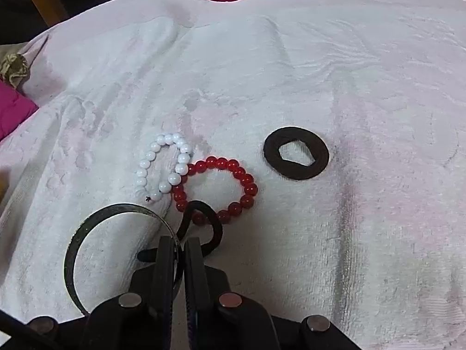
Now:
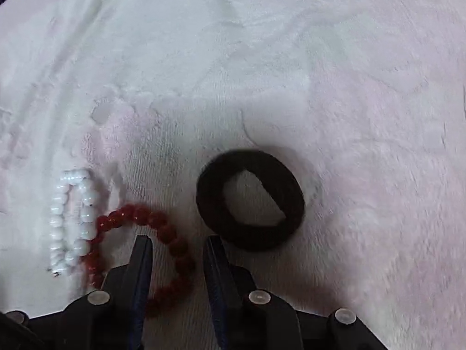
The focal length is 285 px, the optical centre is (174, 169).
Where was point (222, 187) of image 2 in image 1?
[279, 147]
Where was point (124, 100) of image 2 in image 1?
[208, 100]
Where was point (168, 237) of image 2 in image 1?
[239, 175]
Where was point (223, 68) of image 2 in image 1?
[279, 88]
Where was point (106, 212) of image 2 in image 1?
[192, 162]
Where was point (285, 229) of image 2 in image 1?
[315, 168]
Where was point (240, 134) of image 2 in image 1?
[289, 123]
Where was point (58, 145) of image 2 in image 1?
[147, 124]
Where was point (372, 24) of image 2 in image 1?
[376, 72]
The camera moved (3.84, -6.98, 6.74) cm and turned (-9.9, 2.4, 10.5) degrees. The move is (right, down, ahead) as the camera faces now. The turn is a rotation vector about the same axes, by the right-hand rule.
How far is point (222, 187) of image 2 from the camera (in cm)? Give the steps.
In image 1: (279, 147)
Lens distortion: too large to triangulate
Estimated depth: about 12.4 cm
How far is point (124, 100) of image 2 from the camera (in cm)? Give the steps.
In image 1: (208, 100)
Lens distortion: small
Without the rotation = (208, 100) rotated by (9.9, -2.4, -10.5) degrees = (179, 41)
Disparity in y = 41 - 100 = -59 px
Pixels from centre = 41 - 169 = -128 px
Depth = (focal length * move down - pixels from centre * move ahead) / disparity = (285 * (-6.98) - (-128) * 6.74) / (-59) = (-1989.3 - (-862.72)) / (-59) = -1126.58 / (-59) = 19.1 cm
